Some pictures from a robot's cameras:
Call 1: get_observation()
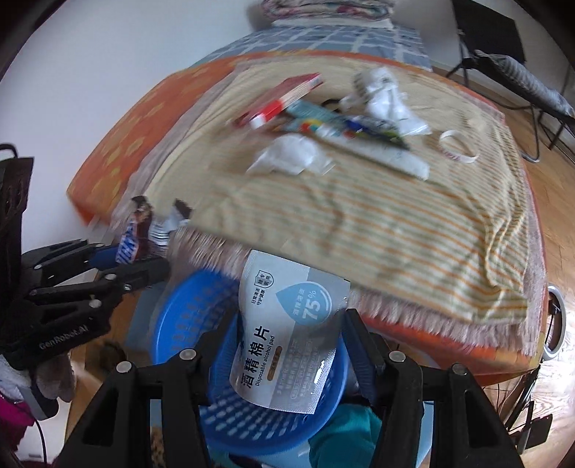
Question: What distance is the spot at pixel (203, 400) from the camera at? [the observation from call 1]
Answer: Looks like 6 cm.

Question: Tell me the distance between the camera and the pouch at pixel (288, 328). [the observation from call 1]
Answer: Around 10 cm.

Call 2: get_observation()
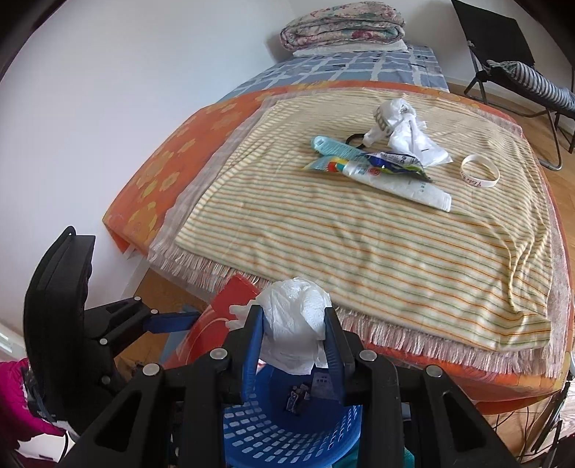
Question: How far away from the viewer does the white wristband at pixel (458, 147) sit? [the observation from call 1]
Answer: Maybe 24 cm.

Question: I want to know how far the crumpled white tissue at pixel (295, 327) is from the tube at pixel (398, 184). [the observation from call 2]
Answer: It's about 22 cm.

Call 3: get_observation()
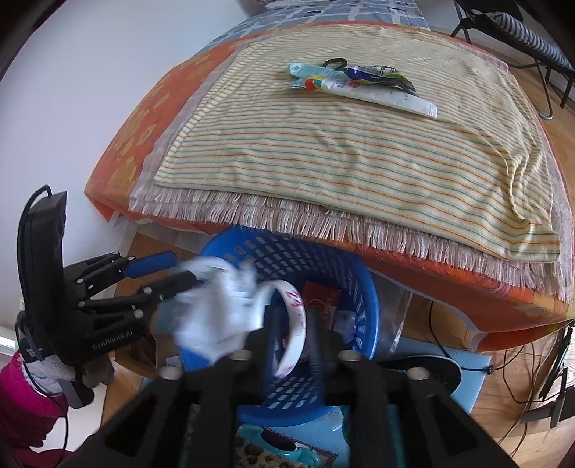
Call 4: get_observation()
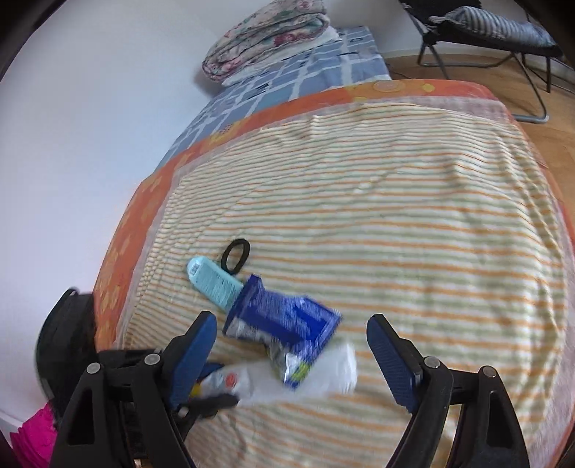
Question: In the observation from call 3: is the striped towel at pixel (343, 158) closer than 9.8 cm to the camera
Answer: no

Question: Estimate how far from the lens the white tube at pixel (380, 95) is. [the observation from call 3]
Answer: Estimated at 21 cm.

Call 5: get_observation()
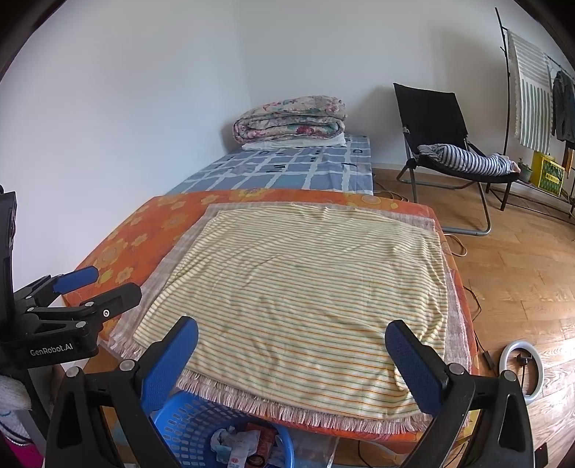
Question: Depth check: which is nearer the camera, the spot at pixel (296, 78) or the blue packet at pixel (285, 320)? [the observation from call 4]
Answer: The blue packet at pixel (285, 320) is closer.

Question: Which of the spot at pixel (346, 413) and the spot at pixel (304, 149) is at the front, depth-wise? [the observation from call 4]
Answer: The spot at pixel (346, 413), it seems.

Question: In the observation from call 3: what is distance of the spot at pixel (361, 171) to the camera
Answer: 19 cm from the camera.

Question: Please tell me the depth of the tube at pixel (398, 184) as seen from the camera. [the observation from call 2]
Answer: I'd estimate 24 cm.

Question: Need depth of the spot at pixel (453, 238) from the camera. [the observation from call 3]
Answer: Depth: 15 cm.

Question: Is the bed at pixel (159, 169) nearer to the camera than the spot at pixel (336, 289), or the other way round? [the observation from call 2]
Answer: The spot at pixel (336, 289), by the look of it.

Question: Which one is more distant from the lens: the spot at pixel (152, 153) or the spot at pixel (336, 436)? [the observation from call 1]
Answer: the spot at pixel (152, 153)

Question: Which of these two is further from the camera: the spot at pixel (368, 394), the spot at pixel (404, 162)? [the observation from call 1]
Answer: Looks like the spot at pixel (404, 162).

